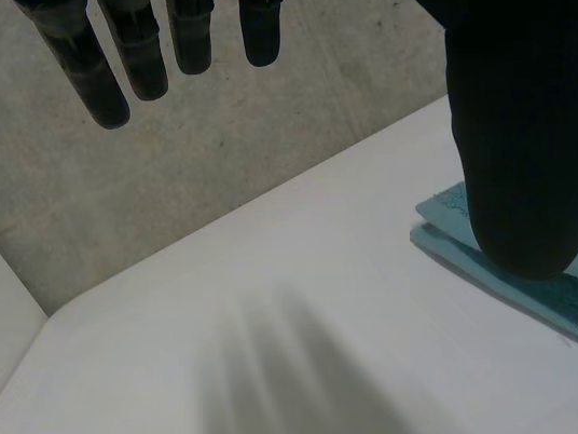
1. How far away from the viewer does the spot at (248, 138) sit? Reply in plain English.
From where the picture was taken, the spot at (248, 138) is about 65.5 cm away.
